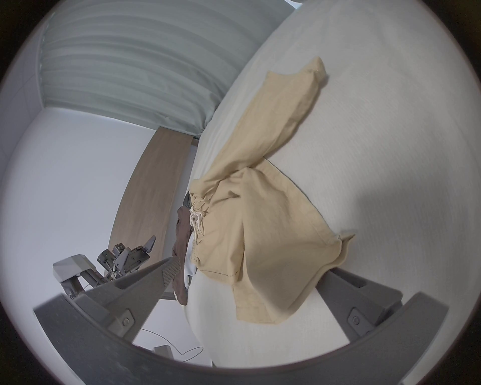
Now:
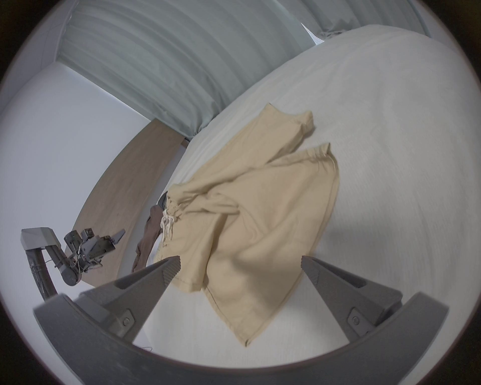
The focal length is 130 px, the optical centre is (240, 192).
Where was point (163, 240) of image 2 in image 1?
[196, 237]
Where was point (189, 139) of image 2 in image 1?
[197, 137]
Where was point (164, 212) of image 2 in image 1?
[191, 210]
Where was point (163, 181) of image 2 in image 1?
[183, 184]
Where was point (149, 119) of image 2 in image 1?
[154, 129]
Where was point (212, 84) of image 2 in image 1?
[204, 76]
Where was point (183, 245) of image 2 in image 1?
[216, 237]
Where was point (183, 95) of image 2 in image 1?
[179, 96]
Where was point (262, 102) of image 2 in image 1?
[261, 74]
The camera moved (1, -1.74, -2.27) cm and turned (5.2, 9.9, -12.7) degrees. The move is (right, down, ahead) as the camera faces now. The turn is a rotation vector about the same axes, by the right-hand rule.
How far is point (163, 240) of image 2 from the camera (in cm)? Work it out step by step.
Match in image 1: (196, 237)
Lens distortion: too large to triangulate
Depth ≈ 33.8 cm
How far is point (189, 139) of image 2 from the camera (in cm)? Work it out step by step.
Match in image 1: (197, 137)
Lens distortion: too large to triangulate
Depth ≈ 129.7 cm
